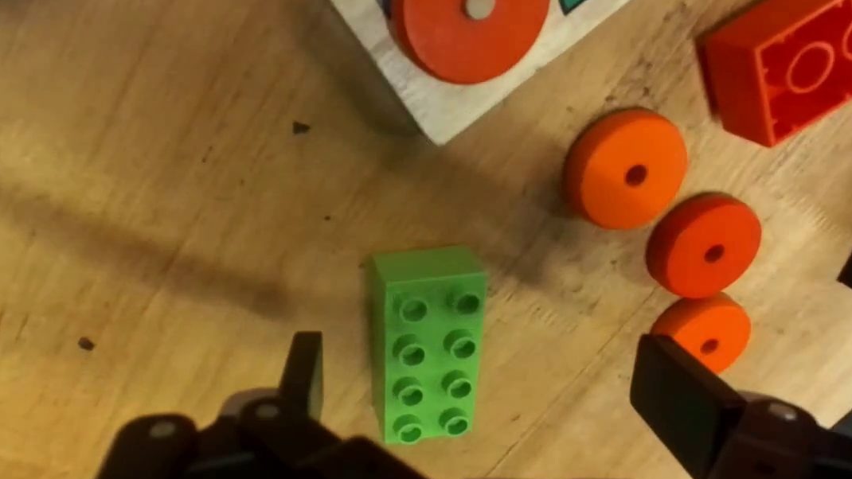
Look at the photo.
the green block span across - 3.3 centimeters.
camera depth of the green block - 17.8 centimeters.
